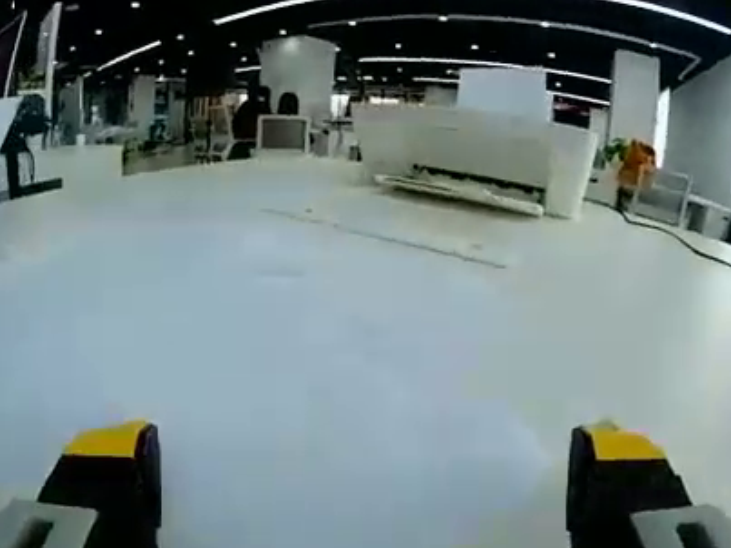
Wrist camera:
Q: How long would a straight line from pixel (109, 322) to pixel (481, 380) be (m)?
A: about 0.201 m
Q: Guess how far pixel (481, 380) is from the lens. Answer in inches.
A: about 6.7 in
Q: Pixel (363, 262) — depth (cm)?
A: about 30.4 cm
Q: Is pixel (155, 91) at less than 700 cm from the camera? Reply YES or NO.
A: YES
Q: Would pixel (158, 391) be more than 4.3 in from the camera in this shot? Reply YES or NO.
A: YES
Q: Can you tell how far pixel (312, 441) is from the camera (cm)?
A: about 12.9 cm
